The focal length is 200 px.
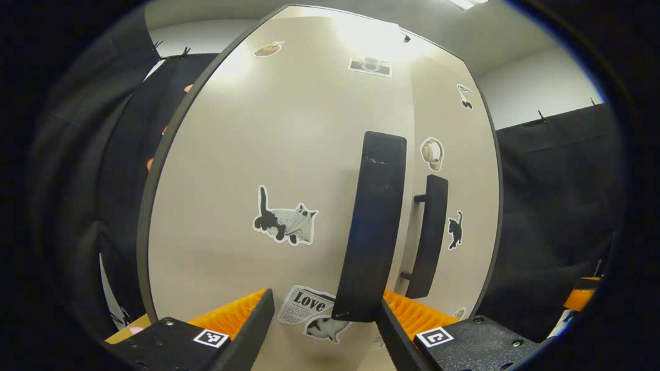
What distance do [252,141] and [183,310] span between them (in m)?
0.212

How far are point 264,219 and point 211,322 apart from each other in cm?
10.5

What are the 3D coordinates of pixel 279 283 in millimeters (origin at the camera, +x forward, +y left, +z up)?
(148, 43, -94)

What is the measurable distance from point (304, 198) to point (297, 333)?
0.475 ft

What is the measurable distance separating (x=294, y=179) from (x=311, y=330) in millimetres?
160

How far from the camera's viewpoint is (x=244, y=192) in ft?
0.533

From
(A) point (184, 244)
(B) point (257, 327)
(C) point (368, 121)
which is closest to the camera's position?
(B) point (257, 327)

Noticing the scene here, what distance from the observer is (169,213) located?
14.5cm

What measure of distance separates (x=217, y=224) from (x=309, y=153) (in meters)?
0.111

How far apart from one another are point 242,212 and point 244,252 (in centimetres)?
4.0

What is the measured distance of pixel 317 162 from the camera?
7.07 inches

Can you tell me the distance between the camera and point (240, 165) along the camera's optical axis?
168 mm

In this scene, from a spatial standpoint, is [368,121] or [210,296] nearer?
[210,296]

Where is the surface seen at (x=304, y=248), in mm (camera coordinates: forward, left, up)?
(159, 21, -60)

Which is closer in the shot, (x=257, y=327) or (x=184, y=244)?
(x=257, y=327)

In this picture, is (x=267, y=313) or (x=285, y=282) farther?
(x=285, y=282)

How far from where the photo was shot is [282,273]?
5.93 inches

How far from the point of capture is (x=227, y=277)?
5.57 inches

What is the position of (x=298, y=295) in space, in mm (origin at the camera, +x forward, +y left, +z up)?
(145, 26, -106)

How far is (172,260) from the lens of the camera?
135mm

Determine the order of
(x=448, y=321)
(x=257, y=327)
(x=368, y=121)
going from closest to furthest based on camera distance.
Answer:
(x=448, y=321)
(x=257, y=327)
(x=368, y=121)

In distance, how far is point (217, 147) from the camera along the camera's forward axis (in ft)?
0.553

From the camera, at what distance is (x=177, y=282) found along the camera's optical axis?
130 mm
